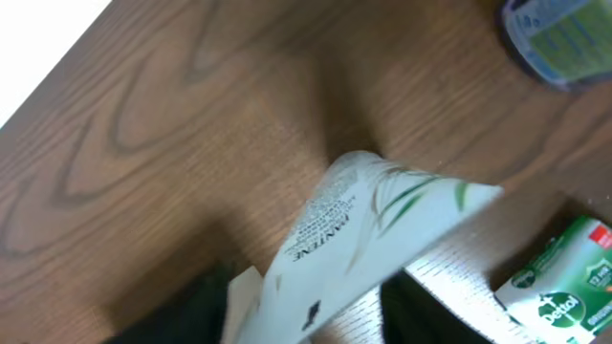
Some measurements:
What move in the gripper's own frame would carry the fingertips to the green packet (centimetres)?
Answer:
16.8 centimetres right, 9.0 centimetres down and 8.1 centimetres forward.
